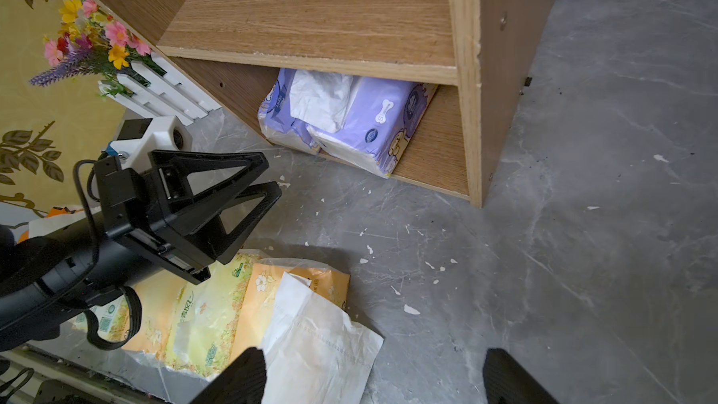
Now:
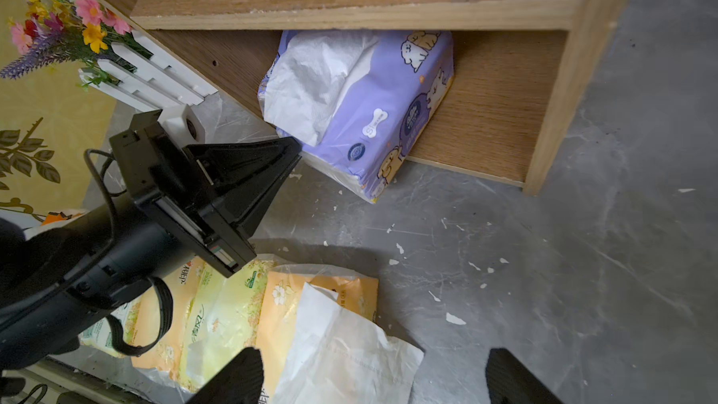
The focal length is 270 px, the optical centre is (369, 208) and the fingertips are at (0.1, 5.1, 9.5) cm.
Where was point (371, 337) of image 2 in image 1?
[337, 320]
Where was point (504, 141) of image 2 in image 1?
[456, 162]
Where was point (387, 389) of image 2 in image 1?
[349, 367]
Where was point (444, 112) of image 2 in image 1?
[411, 136]
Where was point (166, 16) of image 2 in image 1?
[187, 48]
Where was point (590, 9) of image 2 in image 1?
[463, 75]
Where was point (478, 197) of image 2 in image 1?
[436, 208]
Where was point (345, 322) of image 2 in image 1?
[316, 305]
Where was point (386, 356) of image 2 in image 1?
[350, 338]
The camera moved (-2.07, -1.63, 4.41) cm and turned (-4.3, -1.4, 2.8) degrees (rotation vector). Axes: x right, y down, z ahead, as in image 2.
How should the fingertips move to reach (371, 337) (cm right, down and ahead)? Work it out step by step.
Same point in image 1: (337, 320)
Lens distortion: small
Without the rotation = (337, 320) rotated by (4.3, 1.4, -2.8) degrees = (349, 298)
Shift in y = 298 − 337 = -39 px
Pixels from centre = 298 − 208 = 90 px
Depth = (focal length × move down − pixels from centre × move ahead) / shift = (270 × (-1.63) − 90 × 4.41) / (-39) = (-440.1 − 396.9) / (-39) = -837 / (-39) = 21.5 cm
Right of the camera ≈ 0.1 cm
Down from the camera ≈ 9.6 cm
Offset = (right, down, depth) − fingertips = (0.1, 9.6, 21.5) − (0.1, 5.1, 9.5) = (0.0, 4.5, 12.0) cm
Between the fingers? no
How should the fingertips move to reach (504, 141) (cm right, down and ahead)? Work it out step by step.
Same point in image 1: (456, 162)
Lens distortion: small
Without the rotation = (456, 162) rotated by (4.3, 1.4, -2.8) degrees = (462, 136)
Shift in x = 462 − 504 = -42 px
Pixels from centre = 462 − 369 = 93 px
Depth = (focal length × move right − pixels from centre × move ahead) / shift = (270 × (-2.07) − 93 × 4.41) / (-42) = (-558.9 − 410.13) / (-42) = -969.03 / (-42) = 23.1 cm
Right of the camera ≈ 11.5 cm
Down from the camera ≈ -5.3 cm
Offset = (right, down, depth) − fingertips = (11.5, -5.3, 23.1) − (0.1, 5.1, 9.5) = (11.4, -10.4, 13.6) cm
Between the fingers? no
